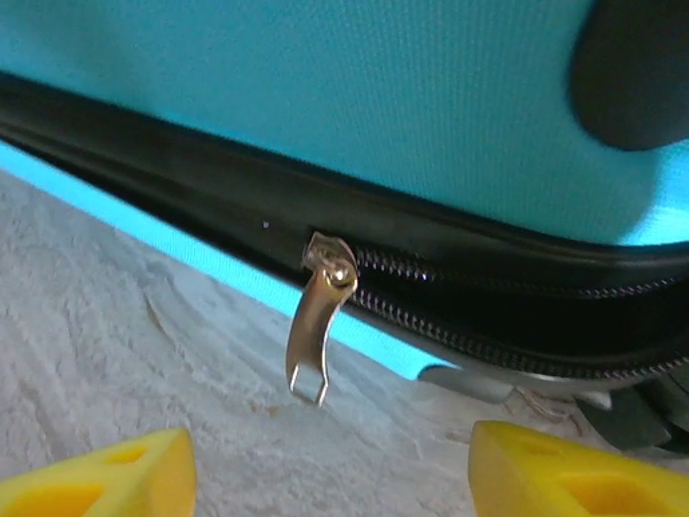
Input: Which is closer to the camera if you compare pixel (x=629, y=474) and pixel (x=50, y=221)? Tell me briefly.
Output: Pixel (x=629, y=474), I think.
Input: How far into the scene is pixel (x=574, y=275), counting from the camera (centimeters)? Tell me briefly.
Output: Pixel (x=574, y=275) sits about 9.2 cm away.
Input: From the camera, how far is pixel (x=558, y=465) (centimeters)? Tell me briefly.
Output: About 7.5 cm from the camera.
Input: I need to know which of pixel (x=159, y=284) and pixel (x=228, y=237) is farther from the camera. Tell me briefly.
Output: pixel (x=159, y=284)
